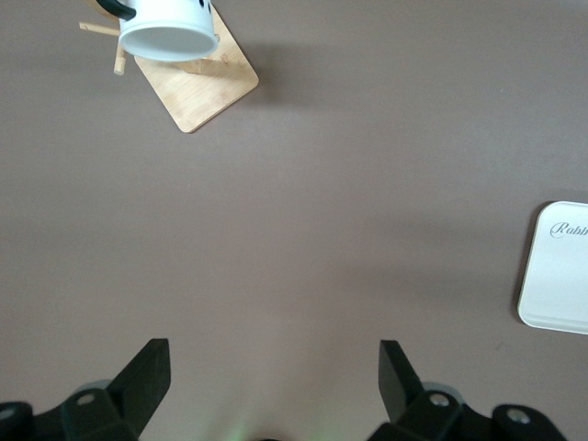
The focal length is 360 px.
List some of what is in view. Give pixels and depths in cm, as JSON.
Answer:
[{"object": "cup", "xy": [170, 27], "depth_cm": 31.9}]

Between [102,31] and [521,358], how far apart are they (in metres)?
0.831

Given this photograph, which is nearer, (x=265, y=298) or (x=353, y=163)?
(x=353, y=163)

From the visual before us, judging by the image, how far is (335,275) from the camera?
0.639 metres

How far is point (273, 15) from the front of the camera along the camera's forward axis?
0.580 m

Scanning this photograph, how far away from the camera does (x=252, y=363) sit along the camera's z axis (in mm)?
679

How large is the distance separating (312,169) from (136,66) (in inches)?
13.93

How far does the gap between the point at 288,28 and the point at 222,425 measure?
748 millimetres

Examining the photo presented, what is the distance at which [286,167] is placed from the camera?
617 mm

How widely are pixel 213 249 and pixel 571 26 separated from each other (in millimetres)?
682

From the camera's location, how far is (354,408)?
677mm

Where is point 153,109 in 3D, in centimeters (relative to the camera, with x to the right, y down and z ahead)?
(-25.1, -20.1, 62.1)

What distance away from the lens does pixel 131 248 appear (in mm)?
663

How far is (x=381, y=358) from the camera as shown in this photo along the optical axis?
146mm

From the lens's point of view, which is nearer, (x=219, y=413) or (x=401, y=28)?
(x=401, y=28)

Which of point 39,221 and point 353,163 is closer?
point 353,163

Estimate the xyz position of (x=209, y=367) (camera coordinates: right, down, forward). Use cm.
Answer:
(-17.1, 27.7, 68.8)

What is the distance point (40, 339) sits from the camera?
0.709 metres
